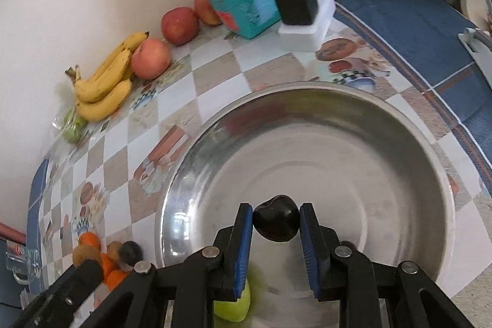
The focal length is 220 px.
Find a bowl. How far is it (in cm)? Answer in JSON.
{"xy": [420, 139], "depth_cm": 13.5}
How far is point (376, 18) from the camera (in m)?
0.244
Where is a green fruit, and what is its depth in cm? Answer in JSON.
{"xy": [236, 305], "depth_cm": 13.2}
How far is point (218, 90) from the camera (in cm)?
26.1
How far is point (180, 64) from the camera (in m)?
0.322
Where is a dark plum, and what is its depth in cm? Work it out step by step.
Location: (276, 223)
Edges: (257, 232), (298, 209)
Apparent size = √((298 − 257)² + (232 − 209)²) = 47 px
Physical size ≈ 2.7 cm
Depth = focal length × physical size ÷ apparent size = 220 × 2.7 ÷ 47 = 12.6 cm
